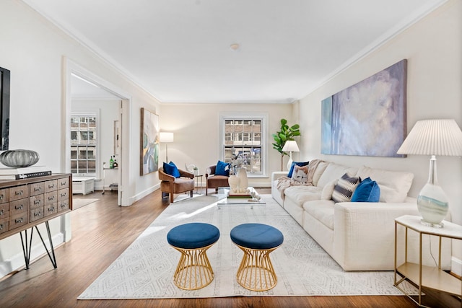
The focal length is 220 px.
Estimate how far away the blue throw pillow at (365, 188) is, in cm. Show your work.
Edge pixels: (351, 196), (380, 196)
Actual size: about 30.4 cm
Apparent size = 380 - 351 = 29 px
Depth = focal length * actual size / apparent size = 220 * 30.4 / 29 = 230.6 cm
